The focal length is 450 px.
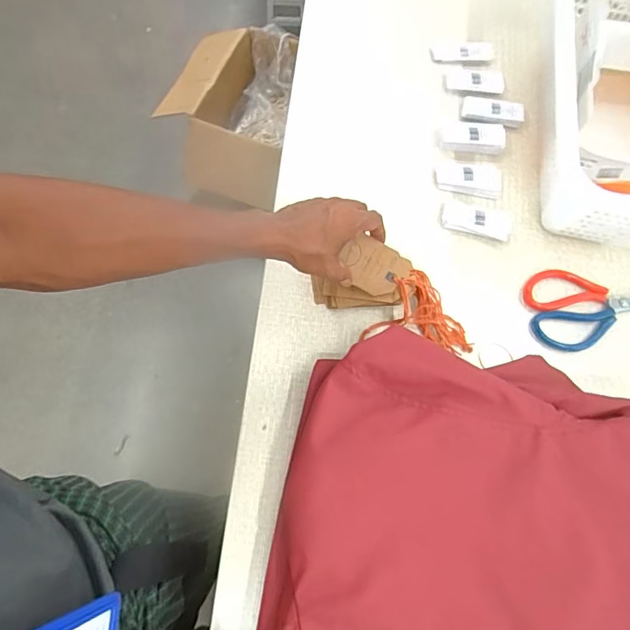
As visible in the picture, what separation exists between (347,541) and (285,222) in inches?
11.84

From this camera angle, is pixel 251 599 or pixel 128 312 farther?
pixel 128 312

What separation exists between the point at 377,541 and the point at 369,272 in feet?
0.922

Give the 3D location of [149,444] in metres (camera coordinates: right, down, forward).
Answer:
(-0.444, 0.349, 1.217)

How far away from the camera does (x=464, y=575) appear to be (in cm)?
40.0

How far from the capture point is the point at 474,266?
2.608 ft

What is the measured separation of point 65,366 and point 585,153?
1302 mm

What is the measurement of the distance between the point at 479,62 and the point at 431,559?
68.2cm

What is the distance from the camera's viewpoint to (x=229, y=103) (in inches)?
56.28

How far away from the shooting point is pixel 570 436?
1.410 ft

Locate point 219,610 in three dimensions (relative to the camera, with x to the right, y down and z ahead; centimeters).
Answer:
(-9.3, 28.6, 43.9)

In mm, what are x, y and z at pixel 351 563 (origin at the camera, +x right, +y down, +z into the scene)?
(33, 223, 407)

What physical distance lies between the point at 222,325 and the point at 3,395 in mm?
596

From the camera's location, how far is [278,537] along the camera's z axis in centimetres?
44.6

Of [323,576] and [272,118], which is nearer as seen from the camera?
[323,576]

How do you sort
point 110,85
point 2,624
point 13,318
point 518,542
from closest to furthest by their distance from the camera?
point 2,624, point 518,542, point 13,318, point 110,85

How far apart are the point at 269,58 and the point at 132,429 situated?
112.3cm

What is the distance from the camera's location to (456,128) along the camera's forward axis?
63.5 centimetres

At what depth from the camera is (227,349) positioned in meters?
1.332

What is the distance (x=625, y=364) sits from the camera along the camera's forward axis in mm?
554

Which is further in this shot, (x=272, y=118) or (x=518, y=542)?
(x=272, y=118)

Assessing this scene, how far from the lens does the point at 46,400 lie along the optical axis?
122.0cm

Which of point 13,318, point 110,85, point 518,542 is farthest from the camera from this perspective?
point 110,85
